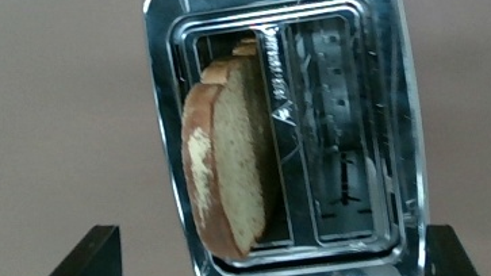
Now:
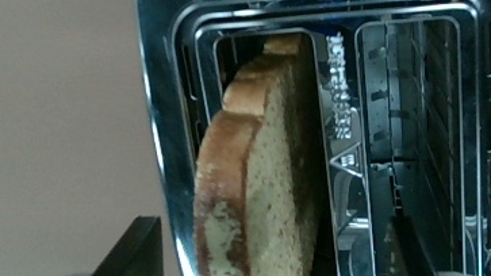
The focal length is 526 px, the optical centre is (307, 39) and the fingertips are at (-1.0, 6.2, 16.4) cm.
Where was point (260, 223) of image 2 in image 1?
[225, 148]
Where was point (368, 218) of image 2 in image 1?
[302, 156]
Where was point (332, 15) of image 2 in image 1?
[267, 19]
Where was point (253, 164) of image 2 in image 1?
[219, 109]
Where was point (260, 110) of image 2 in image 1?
[224, 79]
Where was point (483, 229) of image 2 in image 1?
[381, 161]
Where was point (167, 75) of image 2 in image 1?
[165, 63]
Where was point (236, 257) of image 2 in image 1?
[208, 162]
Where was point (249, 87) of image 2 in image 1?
[217, 68]
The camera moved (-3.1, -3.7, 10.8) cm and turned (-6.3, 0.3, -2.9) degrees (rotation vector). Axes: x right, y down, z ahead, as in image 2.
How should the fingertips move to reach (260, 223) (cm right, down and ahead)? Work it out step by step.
Same point in image 1: (225, 148)
Lens distortion: small
Corrected for the turn = (225, 148) rotated by (6.3, -0.3, 2.9) degrees = (220, 85)
Disparity in y = 85 - 223 = -138 px
Pixels from centre = 85 - 39 = 46 px
Depth = (focal length * move down - pixels from centre * move ahead) / disparity = (526 * (-3.7) - 46 * 10.8) / (-138) = (-1946.2 - 496.8) / (-138) = -2443 / (-138) = 17.7 cm
Right of the camera = (x - centre x) * depth / focal length = (260 - 307) * 17.7 / 526 = -1.6 cm
Down from the camera = (y - centre y) * depth / focal length = (223 - 39) * 17.7 / 526 = 6.2 cm
From the fingertips = (right, down, depth) - fingertips = (-1.6, 6.2, 17.7) - (-1.0, 6.2, 16.4) = (-0.6, 0.0, 1.3) cm
If I closed now, would that point be between the fingertips? maybe
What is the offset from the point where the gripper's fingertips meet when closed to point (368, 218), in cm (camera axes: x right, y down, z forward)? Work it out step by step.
Same point in image 1: (302, 156)
Lens distortion: small
Corrected for the turn = (302, 156) rotated by (6.3, -0.3, 2.9) degrees = (295, 96)
Disparity in y = 96 - 218 = -122 px
Pixels from centre = 96 - 39 = 57 px
Depth = (focal length * move down - pixels from centre * move ahead) / disparity = (526 * (-3.7) - 57 * 10.8) / (-122) = (-1946.2 - 615.6) / (-122) = -2561.8 / (-122) = 21.0 cm
Right of the camera = (x - centre x) * depth / focal length = (368 - 307) * 21.0 / 526 = 2.4 cm
Down from the camera = (y - centre y) * depth / focal length = (218 - 39) * 21.0 / 526 = 7.1 cm
From the fingertips = (right, down, depth) - fingertips = (2.4, 7.1, 21.0) - (-1.0, 6.2, 16.4) = (3.4, 0.9, 4.6) cm
If I closed now, would that point be between the fingertips? no
